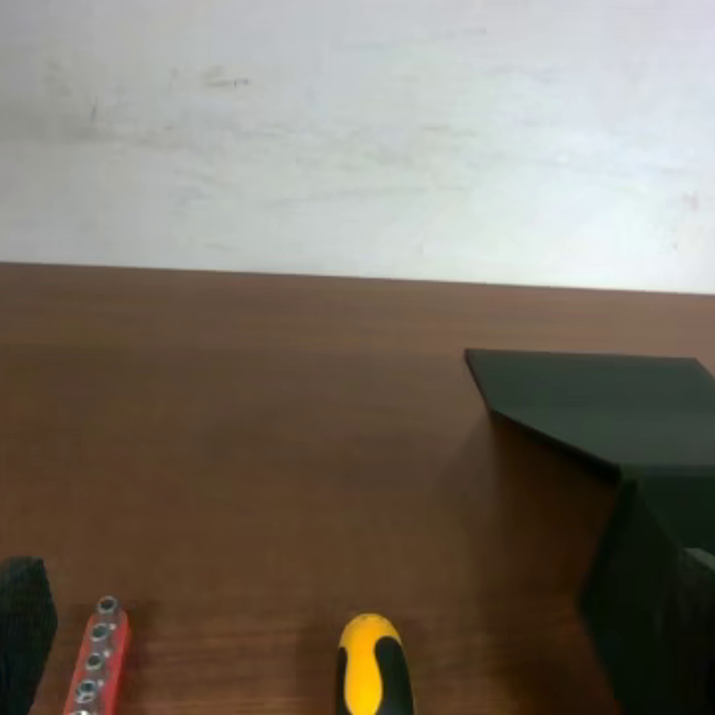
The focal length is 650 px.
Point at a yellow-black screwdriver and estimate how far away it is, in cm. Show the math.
Location: (374, 684)
Edges: (338, 664), (406, 664)
Apparent span = 406 - 338 = 68 px
Actual span: about 2.6 cm
Depth = focal length * actual span / apparent span = 650 * 2.6 / 68 = 24.9 cm
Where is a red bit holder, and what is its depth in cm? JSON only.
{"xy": [102, 658], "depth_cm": 24.9}
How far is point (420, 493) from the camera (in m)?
0.373
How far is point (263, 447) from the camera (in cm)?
39.6
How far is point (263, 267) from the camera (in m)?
0.625
